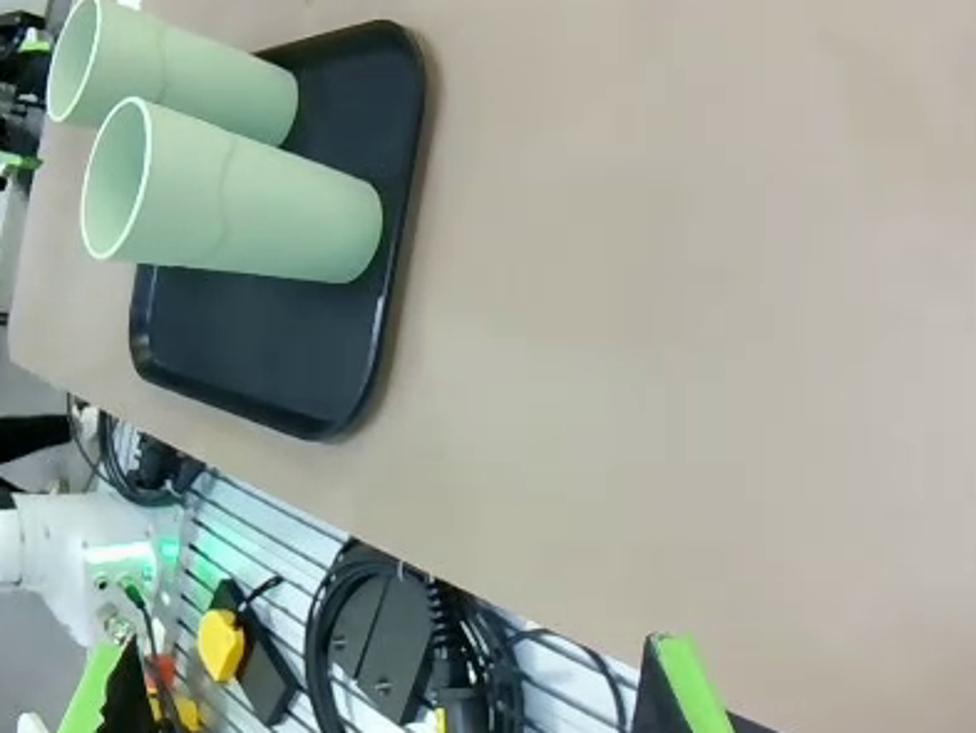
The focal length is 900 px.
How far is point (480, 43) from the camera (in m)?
0.475
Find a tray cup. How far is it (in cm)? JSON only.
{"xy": [182, 195], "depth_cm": 43.4}
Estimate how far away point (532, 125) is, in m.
0.444
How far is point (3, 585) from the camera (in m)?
0.933
